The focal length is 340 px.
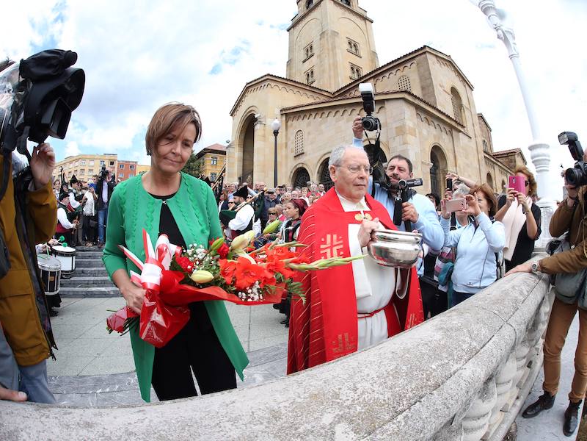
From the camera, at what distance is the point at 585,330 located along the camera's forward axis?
2.93m

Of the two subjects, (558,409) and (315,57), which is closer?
(558,409)

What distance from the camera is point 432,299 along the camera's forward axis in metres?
3.86

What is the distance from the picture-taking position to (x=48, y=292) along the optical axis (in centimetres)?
553

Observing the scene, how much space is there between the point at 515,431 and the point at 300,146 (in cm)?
1956

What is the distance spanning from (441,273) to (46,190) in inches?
140

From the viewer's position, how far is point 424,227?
8.80ft

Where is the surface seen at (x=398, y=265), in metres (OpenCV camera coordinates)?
(0.56, 0.24, 1.79)

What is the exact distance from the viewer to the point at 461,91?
2463 cm

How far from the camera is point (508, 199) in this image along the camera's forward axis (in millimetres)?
3716

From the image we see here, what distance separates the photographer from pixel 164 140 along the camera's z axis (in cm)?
173

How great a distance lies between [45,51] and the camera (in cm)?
144

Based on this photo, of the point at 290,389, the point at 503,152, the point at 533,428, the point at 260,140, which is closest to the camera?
the point at 290,389

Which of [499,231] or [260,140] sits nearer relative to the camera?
[499,231]

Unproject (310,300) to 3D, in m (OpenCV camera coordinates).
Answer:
(0.11, 0.52, 2.20)

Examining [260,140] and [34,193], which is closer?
[34,193]

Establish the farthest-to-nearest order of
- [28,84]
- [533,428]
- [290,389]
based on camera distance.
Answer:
[533,428] > [28,84] > [290,389]

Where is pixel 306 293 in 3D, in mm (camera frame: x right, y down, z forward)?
(88, 490, 2276)

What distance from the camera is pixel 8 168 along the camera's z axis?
4.56 ft

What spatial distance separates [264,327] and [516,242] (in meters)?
3.54

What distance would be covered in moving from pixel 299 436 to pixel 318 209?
5.68 feet

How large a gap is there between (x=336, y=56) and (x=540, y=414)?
28.6m

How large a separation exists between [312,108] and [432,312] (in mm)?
17700
